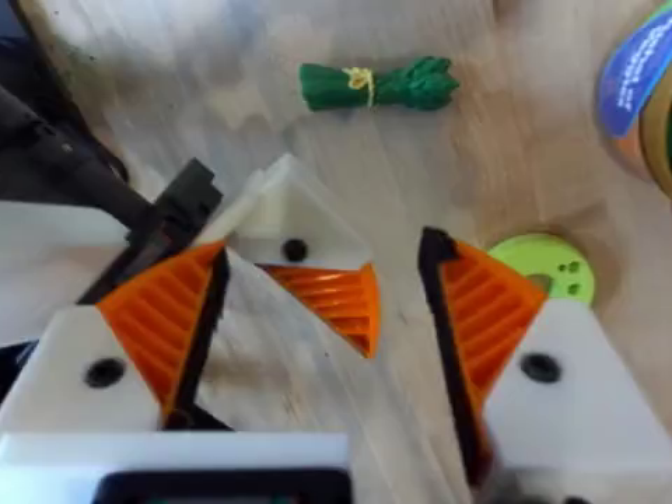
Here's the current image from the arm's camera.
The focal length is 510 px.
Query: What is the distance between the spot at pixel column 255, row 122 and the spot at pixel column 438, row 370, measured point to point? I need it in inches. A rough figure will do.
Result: 10 in or so.
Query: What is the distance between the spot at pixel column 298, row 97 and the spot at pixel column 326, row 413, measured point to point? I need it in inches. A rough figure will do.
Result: 11 in or so.
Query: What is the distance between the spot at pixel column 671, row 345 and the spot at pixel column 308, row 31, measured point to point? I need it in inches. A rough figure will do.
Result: 15 in or so.
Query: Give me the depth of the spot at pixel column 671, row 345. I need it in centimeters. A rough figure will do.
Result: About 45 cm.
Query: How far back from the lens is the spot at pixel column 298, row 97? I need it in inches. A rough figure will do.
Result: It's 14 in away.
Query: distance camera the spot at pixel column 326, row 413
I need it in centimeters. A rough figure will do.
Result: It's roughly 47 cm from the lens.
